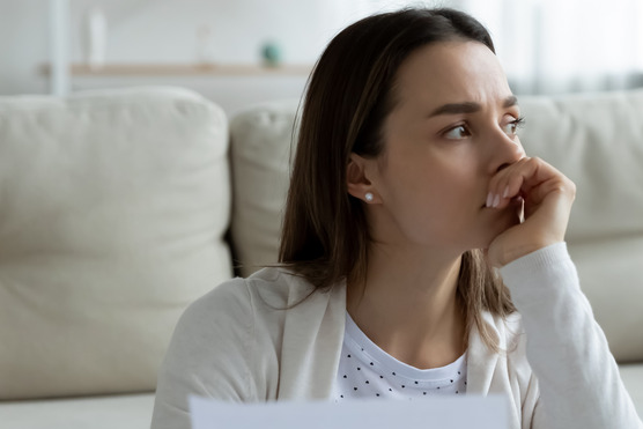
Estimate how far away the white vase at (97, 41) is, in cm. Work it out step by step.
Edge pixels: (96, 7), (96, 68)
Real span ≈ 23.1 cm
Apparent span = 68 - 7 = 61 px
Focal length ≈ 1000 px
Depth = focal length * real span / apparent span = 1000 * 23.1 / 61 = 378.7 cm
